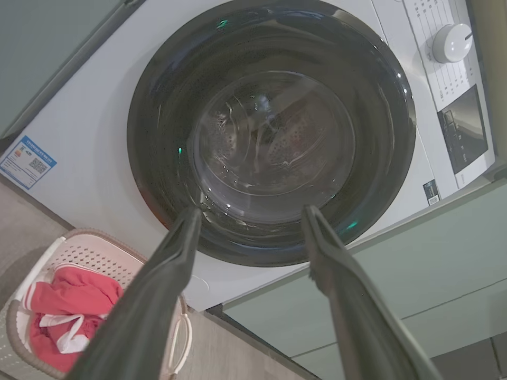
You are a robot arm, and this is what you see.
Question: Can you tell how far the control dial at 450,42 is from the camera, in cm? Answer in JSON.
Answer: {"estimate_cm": 38.7}

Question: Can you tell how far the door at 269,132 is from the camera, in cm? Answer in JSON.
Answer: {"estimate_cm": 48.4}

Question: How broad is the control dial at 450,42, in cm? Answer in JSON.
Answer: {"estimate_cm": 6.6}

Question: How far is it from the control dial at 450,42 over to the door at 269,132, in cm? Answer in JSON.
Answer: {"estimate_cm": 31.6}

